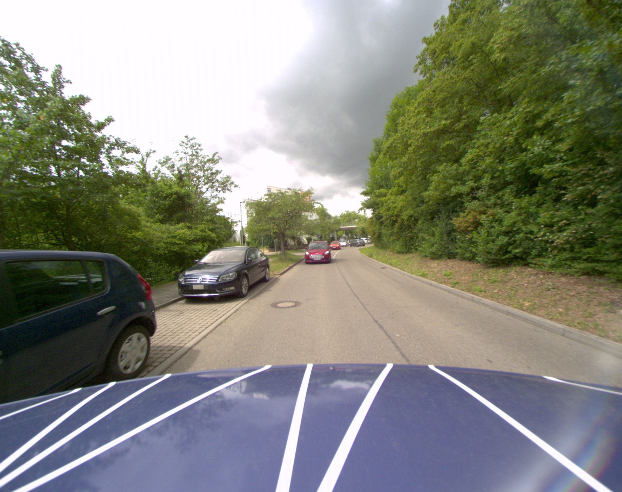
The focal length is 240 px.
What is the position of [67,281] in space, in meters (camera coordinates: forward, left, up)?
(2.41, 2.48, -0.37)

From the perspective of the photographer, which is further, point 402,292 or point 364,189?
point 364,189

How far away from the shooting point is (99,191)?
6.30 metres

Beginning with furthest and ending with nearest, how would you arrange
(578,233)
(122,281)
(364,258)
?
1. (364,258)
2. (578,233)
3. (122,281)

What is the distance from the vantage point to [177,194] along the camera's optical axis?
15.1 meters

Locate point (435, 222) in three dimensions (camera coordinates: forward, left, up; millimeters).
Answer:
(10209, -5382, 1028)

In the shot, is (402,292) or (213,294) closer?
(213,294)

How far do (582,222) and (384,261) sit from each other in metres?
9.96

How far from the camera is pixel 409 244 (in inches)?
604

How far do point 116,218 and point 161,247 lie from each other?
10.5 feet

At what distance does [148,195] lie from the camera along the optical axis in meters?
11.9

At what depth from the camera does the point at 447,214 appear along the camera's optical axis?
9.38 metres

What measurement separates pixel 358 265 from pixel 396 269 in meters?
3.92

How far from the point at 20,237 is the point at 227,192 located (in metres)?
22.8

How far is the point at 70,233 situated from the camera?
6.87 metres

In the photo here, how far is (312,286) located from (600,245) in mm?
7294

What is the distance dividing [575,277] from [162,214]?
2009cm

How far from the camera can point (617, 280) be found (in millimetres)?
4106

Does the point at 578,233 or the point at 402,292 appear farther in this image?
the point at 402,292

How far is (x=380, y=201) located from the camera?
1692cm

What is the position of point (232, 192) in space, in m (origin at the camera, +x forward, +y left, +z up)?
(27.69, 9.22, 6.28)

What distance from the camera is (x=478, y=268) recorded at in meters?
7.56

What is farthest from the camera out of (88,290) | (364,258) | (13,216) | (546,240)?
(364,258)
